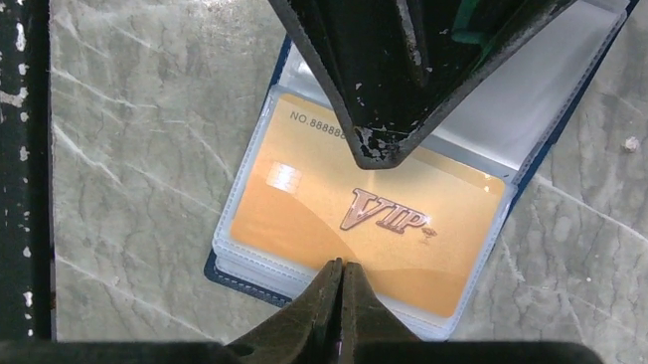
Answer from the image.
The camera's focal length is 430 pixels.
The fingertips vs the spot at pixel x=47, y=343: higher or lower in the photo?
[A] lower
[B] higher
B
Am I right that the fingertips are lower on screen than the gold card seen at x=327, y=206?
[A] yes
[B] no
A
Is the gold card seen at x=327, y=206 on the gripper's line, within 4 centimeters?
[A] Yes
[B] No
A
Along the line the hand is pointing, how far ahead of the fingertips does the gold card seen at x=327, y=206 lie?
1.8 centimeters
